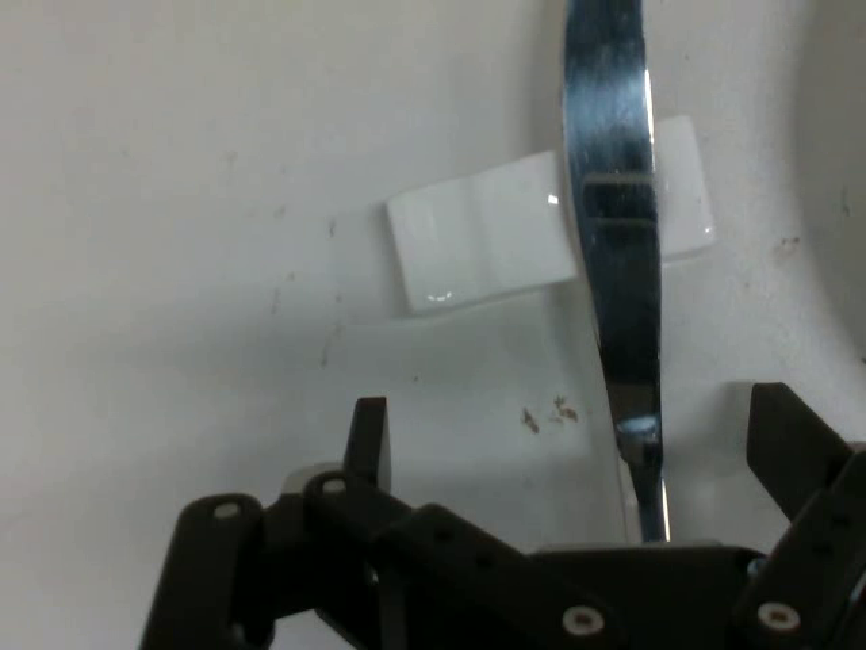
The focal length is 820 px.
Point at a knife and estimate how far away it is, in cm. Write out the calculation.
Position in the image: (613, 257)
Edges: (585, 272), (659, 267)
Size in pixels = √((659 − 585)² + (272 − 267)²) = 74 px
Physical size ≈ 1.6 cm
Depth = focal length × physical size / size in pixels = 820 × 1.6 / 74 = 17.7 cm
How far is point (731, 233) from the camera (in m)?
0.189
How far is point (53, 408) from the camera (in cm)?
22.2
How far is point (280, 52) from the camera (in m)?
0.209
